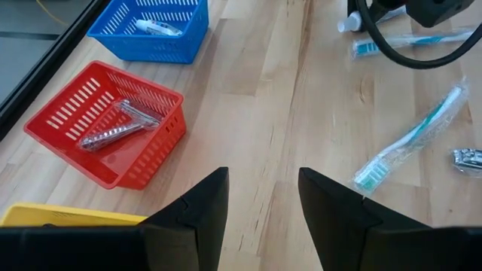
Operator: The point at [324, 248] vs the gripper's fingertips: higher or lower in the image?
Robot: The point at [324, 248] is lower in the image.
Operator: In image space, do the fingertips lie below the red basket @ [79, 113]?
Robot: Yes.
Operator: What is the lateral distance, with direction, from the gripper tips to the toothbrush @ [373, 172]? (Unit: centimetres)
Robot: 11.2 centimetres right to line up with the toothbrush @ [373, 172].
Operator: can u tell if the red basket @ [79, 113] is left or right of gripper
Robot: Left.
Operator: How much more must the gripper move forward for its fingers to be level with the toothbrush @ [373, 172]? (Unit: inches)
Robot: 4.2 inches more.
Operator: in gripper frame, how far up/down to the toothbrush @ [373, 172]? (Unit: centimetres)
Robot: In the gripper's own frame, the vertical correction needed to align with the toothbrush @ [373, 172] is 5.3 centimetres down.
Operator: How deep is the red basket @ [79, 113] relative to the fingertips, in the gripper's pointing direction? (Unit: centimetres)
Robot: Approx. 19.8 centimetres.
